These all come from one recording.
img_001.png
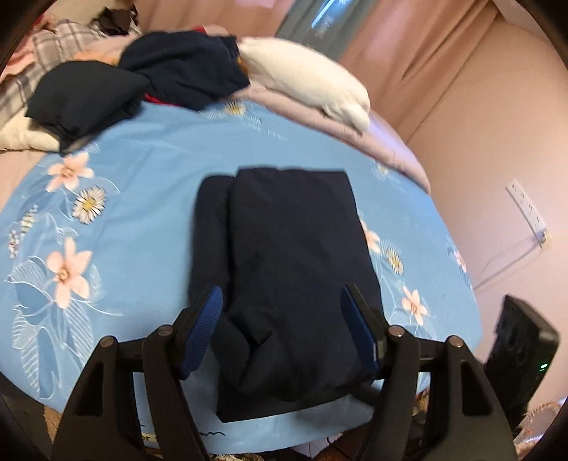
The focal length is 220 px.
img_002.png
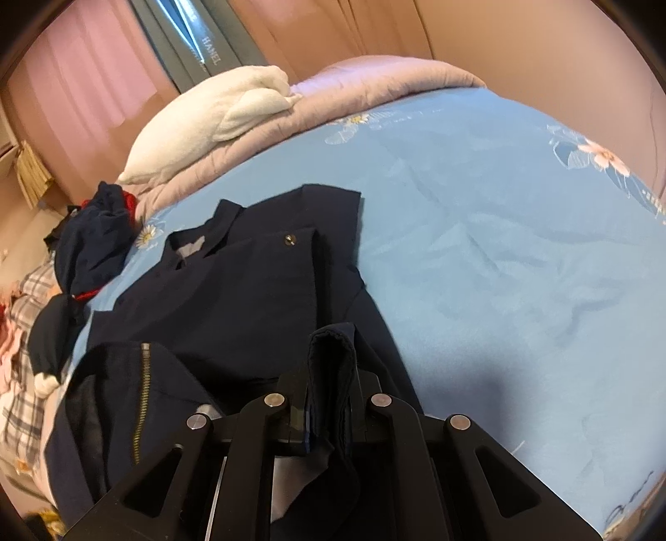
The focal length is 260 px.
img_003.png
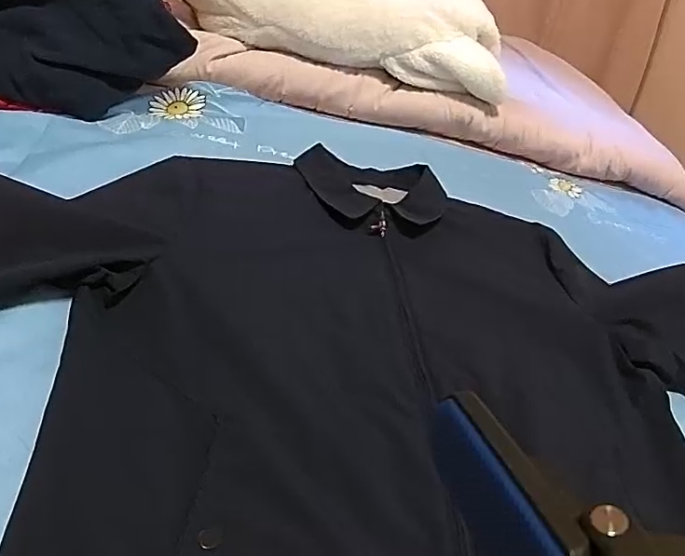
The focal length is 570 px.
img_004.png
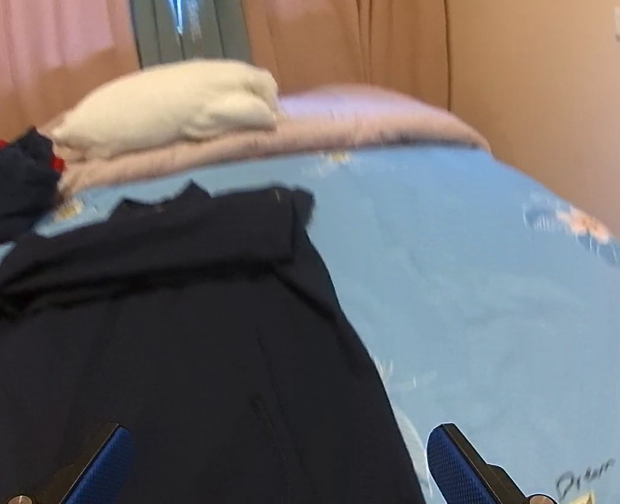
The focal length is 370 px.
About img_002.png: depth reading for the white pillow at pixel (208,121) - 453 mm
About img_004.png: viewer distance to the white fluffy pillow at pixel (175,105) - 708 mm
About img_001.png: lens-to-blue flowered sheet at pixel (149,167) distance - 303 mm
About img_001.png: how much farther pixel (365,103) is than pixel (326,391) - 502 mm
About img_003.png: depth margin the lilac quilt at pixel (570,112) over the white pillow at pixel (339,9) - 221 mm
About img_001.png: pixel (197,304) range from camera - 91 mm
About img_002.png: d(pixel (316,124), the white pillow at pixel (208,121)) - 254 mm
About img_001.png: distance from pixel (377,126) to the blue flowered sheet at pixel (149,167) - 1047 mm
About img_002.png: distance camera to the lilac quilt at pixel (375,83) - 461 mm
